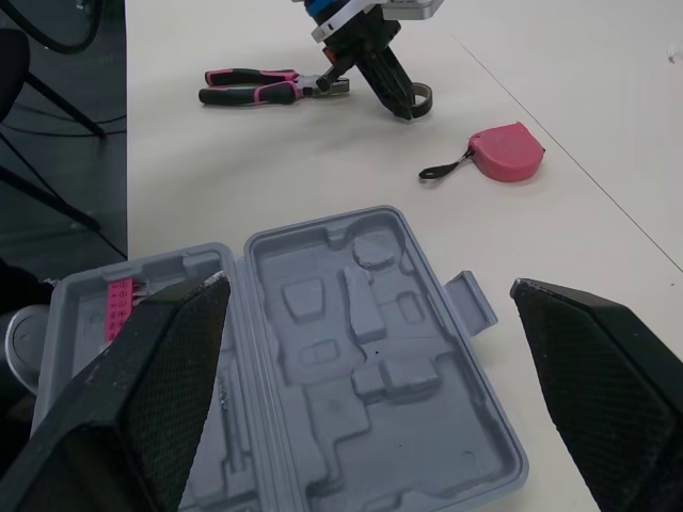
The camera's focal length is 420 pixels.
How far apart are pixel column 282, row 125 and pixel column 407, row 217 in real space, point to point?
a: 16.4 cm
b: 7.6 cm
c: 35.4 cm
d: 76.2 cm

a

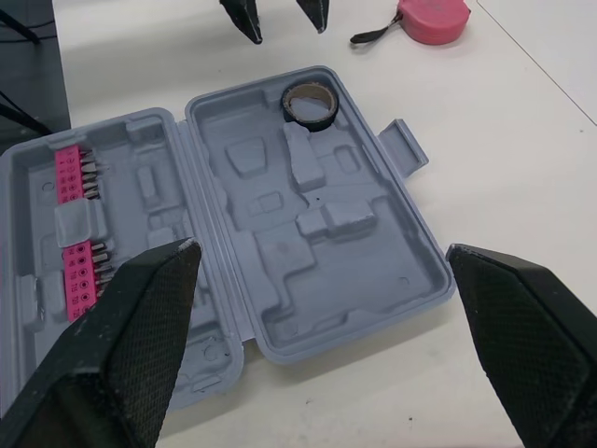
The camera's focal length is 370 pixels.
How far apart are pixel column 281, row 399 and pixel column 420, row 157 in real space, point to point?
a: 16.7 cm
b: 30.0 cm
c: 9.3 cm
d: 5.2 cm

a

